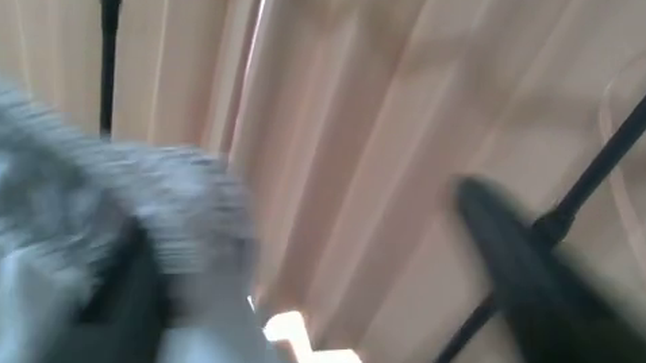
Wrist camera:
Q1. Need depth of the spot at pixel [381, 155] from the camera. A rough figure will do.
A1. 85 cm

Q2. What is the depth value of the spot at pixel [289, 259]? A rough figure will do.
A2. 102 cm

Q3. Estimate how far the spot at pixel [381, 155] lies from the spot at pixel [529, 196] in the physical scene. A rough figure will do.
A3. 27 cm

